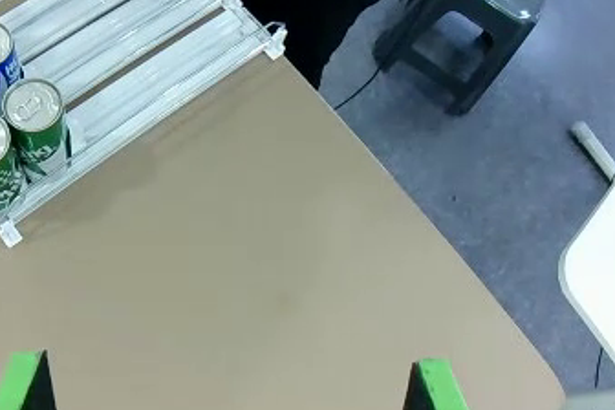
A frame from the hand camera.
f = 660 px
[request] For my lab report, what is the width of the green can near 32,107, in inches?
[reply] 1.8 inches, roughly.
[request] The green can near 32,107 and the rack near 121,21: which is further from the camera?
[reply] It would be the rack.
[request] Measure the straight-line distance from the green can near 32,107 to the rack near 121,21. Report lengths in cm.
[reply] About 23.4 centimeters.
